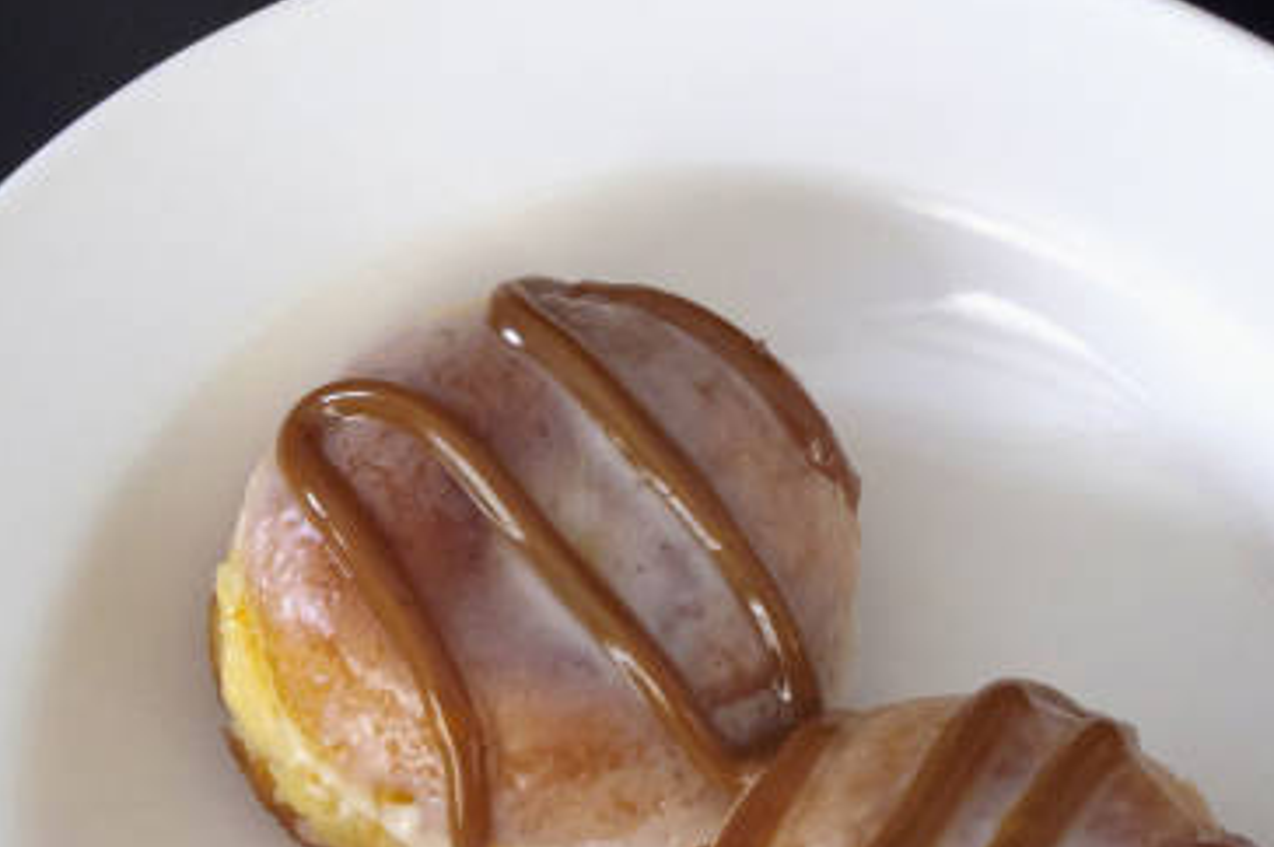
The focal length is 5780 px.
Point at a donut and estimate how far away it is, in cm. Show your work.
Location: (533, 600)
Edges: (309, 845), (764, 348)
Size in pixels = sqrt((764 - 309)^2 + (845 - 348)^2) = 674 px
Real size: about 7.4 cm
Distance from the camera = focal length * real size / size in pixels = 5780 * 7.4 / 674 = 63.5 cm
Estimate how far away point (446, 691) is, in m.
0.627
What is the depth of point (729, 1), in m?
0.680
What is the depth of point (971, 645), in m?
0.675
